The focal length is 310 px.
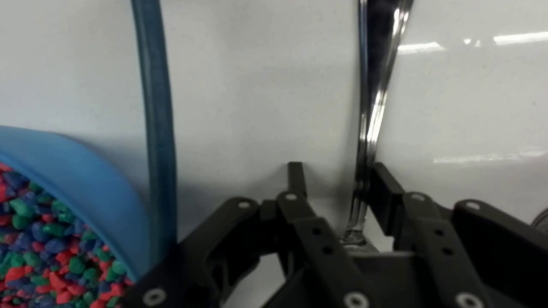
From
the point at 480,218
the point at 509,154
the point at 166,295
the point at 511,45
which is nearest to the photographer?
the point at 166,295

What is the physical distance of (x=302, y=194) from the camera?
13.1cm

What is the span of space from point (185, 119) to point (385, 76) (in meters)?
0.103

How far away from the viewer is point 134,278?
119mm

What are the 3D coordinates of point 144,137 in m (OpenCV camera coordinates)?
(-0.071, -0.009, 0.170)

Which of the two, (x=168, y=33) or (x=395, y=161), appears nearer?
(x=168, y=33)

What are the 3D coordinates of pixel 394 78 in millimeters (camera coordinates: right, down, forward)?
(57, -37, 152)

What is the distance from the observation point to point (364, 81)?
0.152 meters

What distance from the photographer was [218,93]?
0.159 metres

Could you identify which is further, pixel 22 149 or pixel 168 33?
pixel 168 33

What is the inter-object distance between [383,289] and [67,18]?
0.174 m

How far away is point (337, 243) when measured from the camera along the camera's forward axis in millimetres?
92

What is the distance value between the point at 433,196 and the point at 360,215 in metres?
0.042

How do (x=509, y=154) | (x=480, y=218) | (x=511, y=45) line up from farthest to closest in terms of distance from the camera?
(x=509, y=154) → (x=511, y=45) → (x=480, y=218)

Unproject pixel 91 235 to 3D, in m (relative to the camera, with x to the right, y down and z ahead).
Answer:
(-0.081, 0.035, 0.138)

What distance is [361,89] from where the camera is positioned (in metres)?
0.154

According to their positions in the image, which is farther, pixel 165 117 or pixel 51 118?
pixel 51 118

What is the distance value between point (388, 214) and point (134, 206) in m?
0.116

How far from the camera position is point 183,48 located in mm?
151

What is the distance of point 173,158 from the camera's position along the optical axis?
99 millimetres

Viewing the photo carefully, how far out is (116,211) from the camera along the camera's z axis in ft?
0.426
